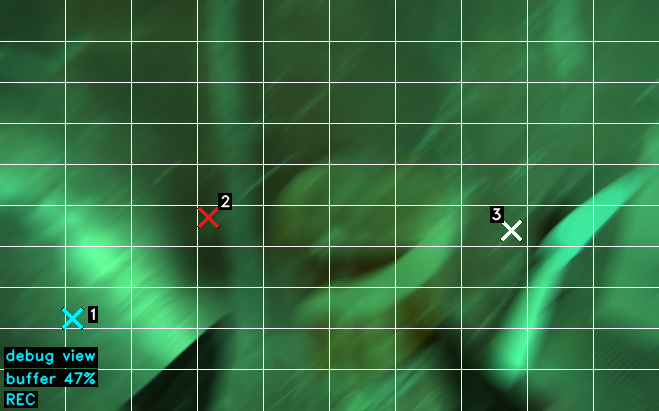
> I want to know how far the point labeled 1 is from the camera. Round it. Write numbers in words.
Nine centimetres.
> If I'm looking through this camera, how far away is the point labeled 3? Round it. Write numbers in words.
Twenty centimetres.
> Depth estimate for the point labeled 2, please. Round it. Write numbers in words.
Ten centimetres.
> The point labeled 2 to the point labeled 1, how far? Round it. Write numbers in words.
Six centimetres.
